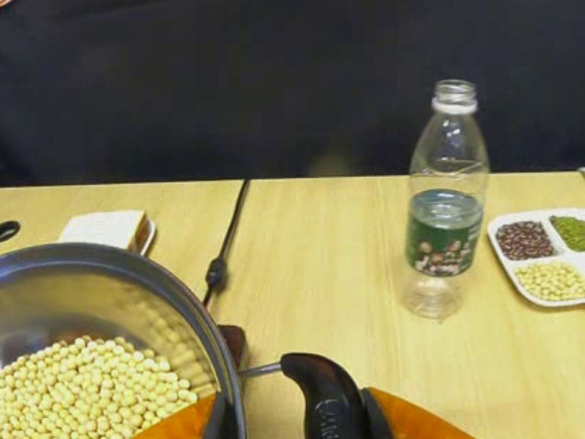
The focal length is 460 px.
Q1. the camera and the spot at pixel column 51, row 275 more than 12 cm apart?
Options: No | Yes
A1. Yes

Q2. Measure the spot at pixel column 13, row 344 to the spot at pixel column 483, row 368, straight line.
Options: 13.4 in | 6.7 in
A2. 13.4 in

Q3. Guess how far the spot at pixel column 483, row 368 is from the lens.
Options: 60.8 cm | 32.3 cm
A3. 32.3 cm

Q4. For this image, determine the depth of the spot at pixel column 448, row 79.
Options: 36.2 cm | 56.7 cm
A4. 56.7 cm

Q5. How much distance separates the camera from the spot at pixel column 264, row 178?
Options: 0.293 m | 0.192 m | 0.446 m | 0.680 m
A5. 0.680 m

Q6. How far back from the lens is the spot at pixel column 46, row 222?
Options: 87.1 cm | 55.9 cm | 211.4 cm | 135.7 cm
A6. 55.9 cm

